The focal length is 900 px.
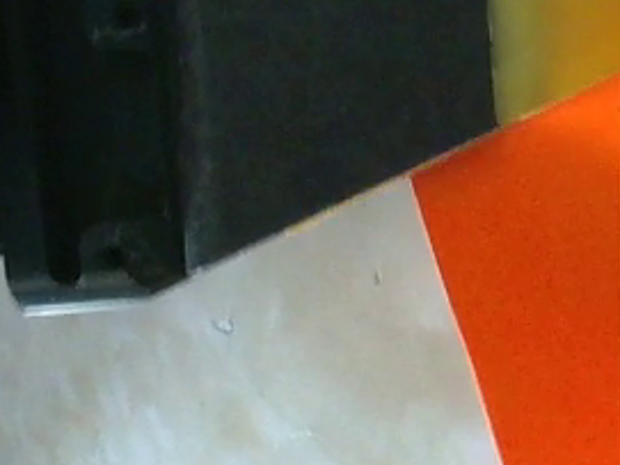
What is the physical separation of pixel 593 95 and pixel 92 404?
16.6 centimetres

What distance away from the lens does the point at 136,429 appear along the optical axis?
0.764ft

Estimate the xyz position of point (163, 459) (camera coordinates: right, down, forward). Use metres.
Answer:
(-0.035, 0.055, 0.225)

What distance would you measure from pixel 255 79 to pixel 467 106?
22 mm

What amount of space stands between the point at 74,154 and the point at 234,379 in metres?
0.11

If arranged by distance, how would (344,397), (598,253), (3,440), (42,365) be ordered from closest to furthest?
(598,253), (344,397), (42,365), (3,440)

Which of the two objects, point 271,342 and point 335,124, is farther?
point 271,342

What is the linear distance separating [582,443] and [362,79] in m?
0.08

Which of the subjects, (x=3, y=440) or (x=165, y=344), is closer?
(x=165, y=344)

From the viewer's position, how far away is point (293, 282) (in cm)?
18.6

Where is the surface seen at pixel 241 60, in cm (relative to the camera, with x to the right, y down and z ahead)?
(-0.6, -1.6, 8.8)

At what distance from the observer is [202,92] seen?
0.287 ft

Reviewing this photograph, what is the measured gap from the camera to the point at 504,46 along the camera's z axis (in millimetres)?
92

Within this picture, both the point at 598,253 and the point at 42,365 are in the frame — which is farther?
the point at 42,365

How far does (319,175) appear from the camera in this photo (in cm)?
9.0

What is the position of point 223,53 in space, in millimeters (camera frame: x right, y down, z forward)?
(-8, -17, 88)

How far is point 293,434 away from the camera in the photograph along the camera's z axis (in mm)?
189

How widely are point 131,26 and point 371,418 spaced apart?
10.2cm

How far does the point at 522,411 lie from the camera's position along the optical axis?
0.481ft

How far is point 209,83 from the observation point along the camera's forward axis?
0.287 ft

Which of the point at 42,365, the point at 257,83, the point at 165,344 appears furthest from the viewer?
the point at 42,365

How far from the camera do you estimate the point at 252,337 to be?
19.7 cm

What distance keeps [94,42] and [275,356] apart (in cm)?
10.8
